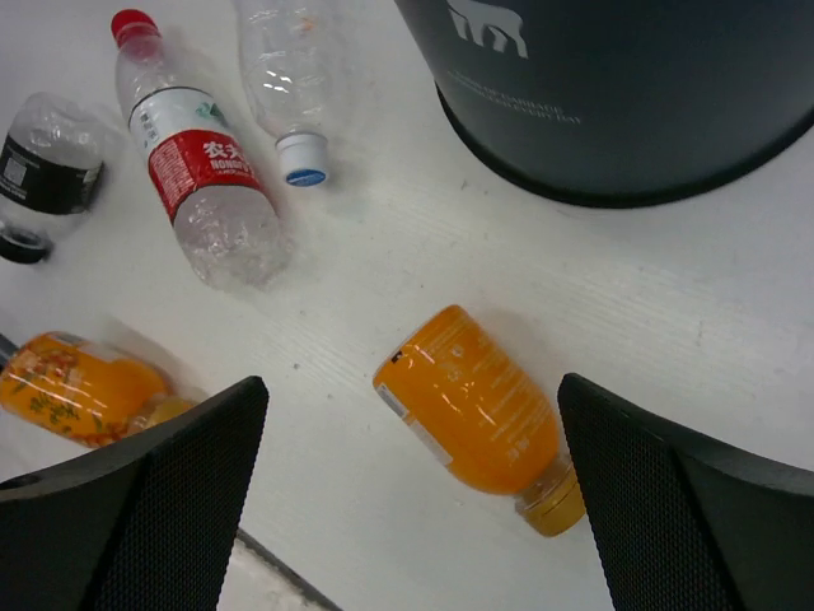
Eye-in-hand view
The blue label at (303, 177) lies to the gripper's left.
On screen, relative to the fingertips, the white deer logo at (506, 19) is higher.
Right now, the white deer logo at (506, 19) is 110 millimetres from the gripper tips.
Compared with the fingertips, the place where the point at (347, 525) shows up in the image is lower.
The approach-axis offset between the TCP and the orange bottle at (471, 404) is 35 millimetres.
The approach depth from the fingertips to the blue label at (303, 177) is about 181 millimetres.
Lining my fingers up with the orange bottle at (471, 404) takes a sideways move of 26 millimetres right.
